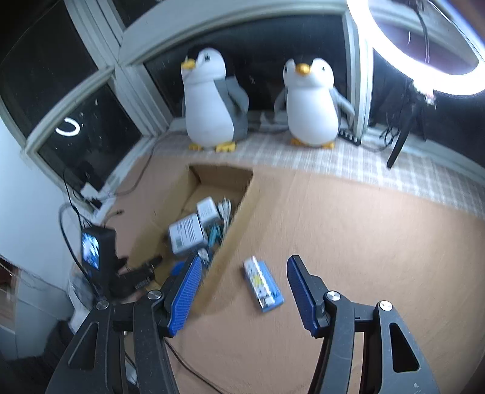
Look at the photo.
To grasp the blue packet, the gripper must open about 3.7 centimeters.
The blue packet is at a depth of 26.2 centimeters.
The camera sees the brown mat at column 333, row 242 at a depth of 28.0 centimeters.
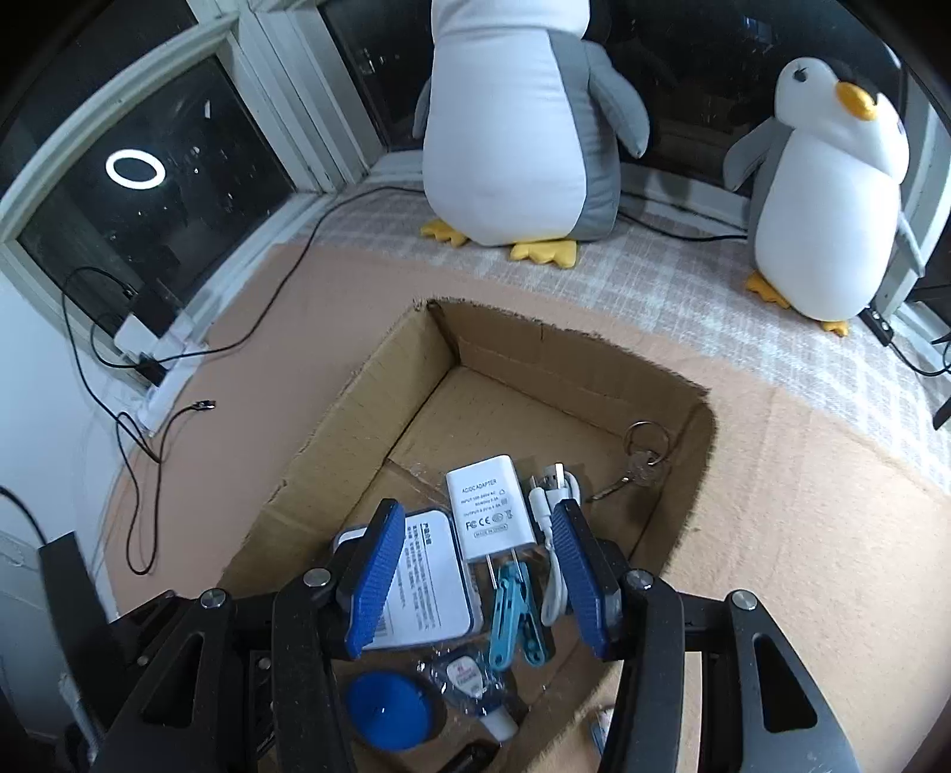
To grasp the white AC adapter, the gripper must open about 3.5 centimeters.
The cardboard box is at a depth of 20.2 centimeters.
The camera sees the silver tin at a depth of 16.0 centimeters.
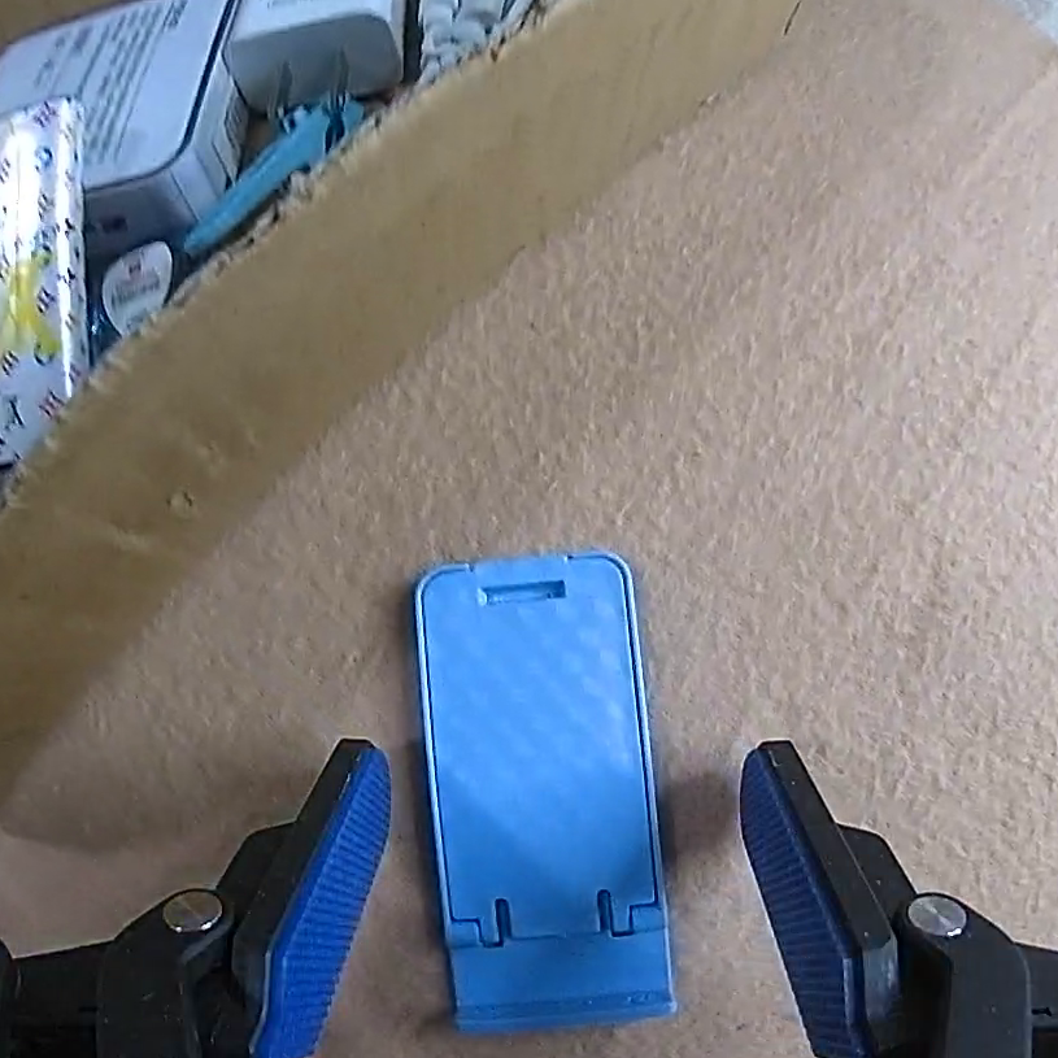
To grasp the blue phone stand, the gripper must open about 3.7 centimeters.
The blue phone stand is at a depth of 12.4 centimeters.
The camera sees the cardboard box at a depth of 9.6 centimeters.
